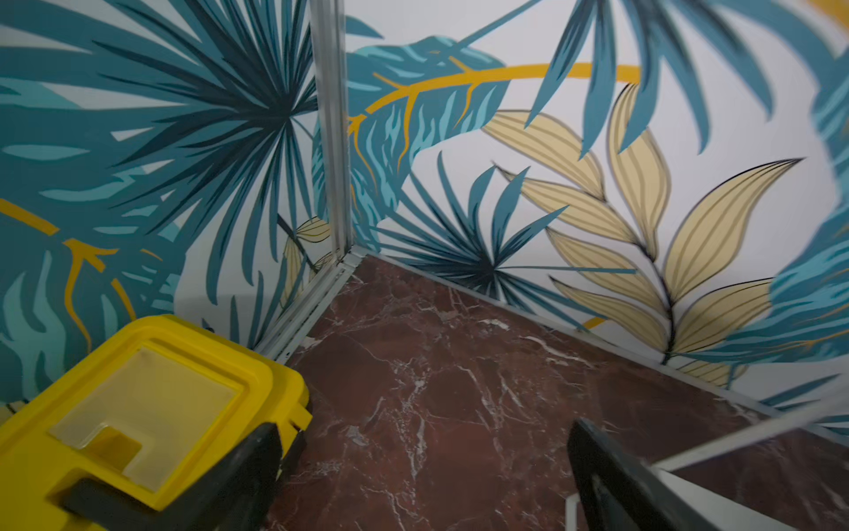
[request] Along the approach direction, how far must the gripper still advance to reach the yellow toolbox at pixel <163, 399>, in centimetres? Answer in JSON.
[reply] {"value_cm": 9.6}
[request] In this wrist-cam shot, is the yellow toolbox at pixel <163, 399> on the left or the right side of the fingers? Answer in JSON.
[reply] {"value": "left"}
